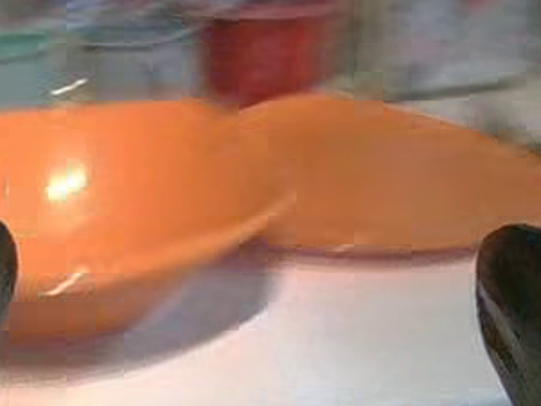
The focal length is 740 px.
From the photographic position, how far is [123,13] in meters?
0.567

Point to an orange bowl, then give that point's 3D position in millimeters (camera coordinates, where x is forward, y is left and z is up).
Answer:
[58,207], at (331, 99, -2)

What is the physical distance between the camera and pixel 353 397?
24.7 centimetres

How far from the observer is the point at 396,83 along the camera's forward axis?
573 millimetres

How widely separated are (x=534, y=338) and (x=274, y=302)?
0.667ft

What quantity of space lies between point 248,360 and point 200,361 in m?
0.017

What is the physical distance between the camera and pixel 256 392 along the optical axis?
0.801ft

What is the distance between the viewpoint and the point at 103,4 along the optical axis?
0.560 meters

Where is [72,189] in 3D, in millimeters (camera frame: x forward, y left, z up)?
(337, 93, 6)

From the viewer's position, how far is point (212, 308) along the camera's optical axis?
0.931ft

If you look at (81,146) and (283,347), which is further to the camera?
(81,146)

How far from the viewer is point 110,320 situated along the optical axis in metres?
0.251

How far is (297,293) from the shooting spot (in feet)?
0.979

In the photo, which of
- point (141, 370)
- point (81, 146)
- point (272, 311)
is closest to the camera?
point (141, 370)

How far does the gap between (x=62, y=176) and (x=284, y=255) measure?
111 millimetres

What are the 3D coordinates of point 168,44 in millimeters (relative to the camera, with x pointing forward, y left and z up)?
(435, 62, 96)

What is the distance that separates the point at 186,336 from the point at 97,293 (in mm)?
52

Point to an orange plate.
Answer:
(398, 176)
